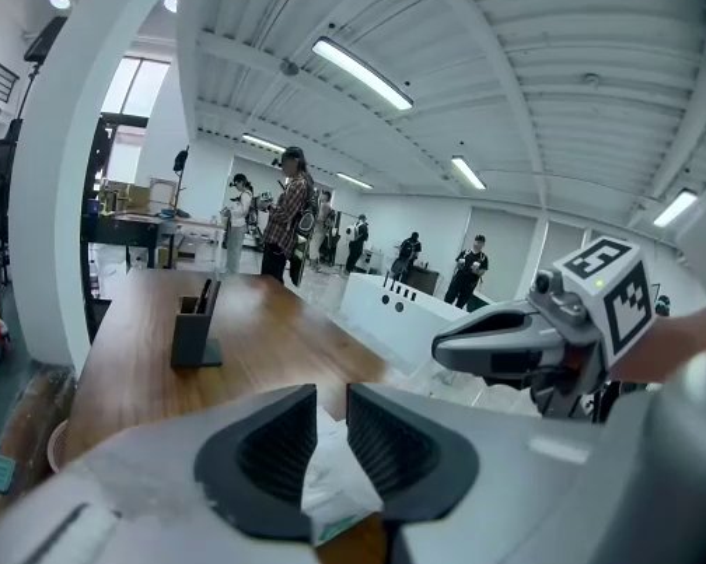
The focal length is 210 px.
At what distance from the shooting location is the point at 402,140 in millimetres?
2999

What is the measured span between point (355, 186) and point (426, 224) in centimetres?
193.1

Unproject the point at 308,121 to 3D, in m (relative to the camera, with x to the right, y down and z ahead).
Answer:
(-0.686, -2.784, 3.058)

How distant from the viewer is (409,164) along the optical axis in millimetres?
4022

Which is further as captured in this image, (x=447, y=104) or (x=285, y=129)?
(x=285, y=129)

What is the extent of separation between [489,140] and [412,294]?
8.095 ft

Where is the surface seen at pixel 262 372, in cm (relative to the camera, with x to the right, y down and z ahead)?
(-15.9, 16.6, 34.3)

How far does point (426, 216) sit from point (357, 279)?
320.2cm

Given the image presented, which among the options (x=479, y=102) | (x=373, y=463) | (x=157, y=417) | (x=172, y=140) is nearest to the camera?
(x=373, y=463)

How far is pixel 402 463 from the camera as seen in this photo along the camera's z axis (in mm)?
68

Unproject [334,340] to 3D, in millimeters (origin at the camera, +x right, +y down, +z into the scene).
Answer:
(-48, 156, 548)

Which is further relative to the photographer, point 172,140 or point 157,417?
point 172,140

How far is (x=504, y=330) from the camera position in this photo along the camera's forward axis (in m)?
0.162

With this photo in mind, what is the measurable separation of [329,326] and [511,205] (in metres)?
4.883

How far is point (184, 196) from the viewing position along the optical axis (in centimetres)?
402.8

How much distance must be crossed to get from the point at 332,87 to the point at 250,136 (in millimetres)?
2190

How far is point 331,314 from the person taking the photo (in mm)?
2650

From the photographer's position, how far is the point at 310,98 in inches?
95.00

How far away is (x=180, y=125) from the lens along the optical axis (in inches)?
131.35

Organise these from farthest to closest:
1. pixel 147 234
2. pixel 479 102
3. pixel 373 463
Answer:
pixel 479 102
pixel 147 234
pixel 373 463

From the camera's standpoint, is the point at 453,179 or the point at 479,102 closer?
the point at 479,102

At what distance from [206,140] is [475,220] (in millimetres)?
6599

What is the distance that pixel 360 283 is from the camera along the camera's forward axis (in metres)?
2.577
